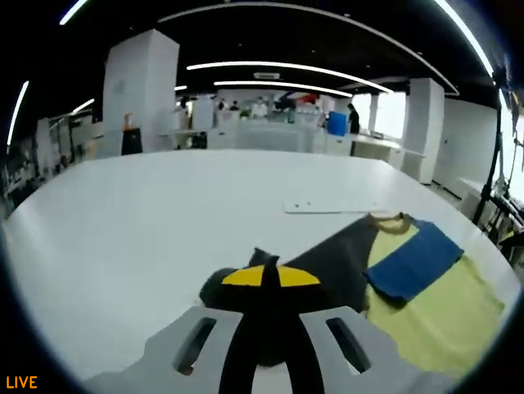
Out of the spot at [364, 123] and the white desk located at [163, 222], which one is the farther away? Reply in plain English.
The spot at [364, 123], it's more distant.
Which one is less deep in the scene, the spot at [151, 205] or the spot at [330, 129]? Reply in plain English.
I'd say the spot at [151, 205].
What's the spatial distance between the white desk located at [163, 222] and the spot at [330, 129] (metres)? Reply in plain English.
My estimate is 2.637 m.
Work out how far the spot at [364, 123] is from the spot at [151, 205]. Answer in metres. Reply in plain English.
Roughly 6.613 m in a straight line.
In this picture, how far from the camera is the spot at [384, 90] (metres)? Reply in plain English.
Looks like 4.018 m.
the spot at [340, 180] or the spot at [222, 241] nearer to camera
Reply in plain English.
Looks like the spot at [222, 241].
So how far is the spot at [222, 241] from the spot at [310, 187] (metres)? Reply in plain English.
My estimate is 0.316 m.
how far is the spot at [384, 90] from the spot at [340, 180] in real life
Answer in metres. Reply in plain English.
approx 5.954 m
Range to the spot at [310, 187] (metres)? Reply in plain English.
I'd say 0.503 m.
